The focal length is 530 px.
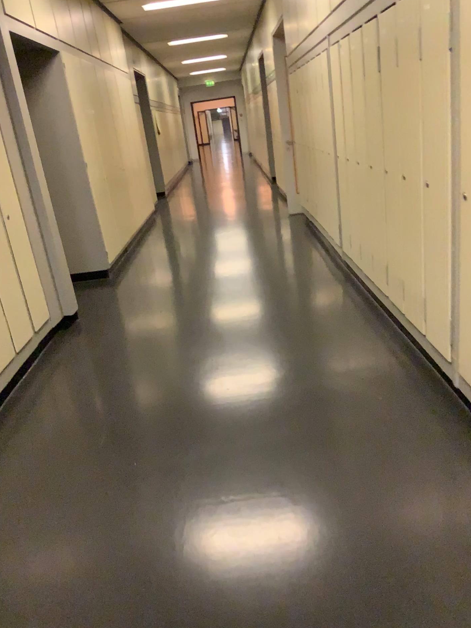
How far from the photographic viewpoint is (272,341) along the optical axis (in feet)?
11.2

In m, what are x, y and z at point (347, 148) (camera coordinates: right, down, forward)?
(0.81, -1.19, 3.82)

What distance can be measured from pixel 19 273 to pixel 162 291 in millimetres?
1483

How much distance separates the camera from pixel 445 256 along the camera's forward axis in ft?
7.43

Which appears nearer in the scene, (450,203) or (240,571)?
(240,571)

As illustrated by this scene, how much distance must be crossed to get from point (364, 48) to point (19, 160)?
2.36 meters

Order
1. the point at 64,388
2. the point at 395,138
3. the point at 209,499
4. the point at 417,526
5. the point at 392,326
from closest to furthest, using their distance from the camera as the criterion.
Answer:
the point at 417,526, the point at 209,499, the point at 395,138, the point at 64,388, the point at 392,326

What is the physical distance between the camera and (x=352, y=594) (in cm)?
159

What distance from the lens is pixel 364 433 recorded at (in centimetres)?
235

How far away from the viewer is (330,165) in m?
4.58

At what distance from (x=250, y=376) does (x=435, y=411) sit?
1007 mm

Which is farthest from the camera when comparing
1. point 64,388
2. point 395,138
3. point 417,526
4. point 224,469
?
point 64,388

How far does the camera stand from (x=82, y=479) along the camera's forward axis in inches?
90.6

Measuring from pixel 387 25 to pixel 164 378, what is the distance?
2229mm

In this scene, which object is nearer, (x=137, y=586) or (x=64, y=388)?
(x=137, y=586)

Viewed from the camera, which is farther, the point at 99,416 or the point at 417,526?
the point at 99,416

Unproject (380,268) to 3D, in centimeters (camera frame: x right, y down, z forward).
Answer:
(93, -29, 343)

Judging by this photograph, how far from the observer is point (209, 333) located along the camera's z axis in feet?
12.1

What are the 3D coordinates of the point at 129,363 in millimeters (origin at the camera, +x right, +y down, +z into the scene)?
(-671, 315, 3369)

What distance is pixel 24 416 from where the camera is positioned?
288 centimetres

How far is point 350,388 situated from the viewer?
108 inches

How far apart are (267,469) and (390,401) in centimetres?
75

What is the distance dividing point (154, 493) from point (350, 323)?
6.23 feet
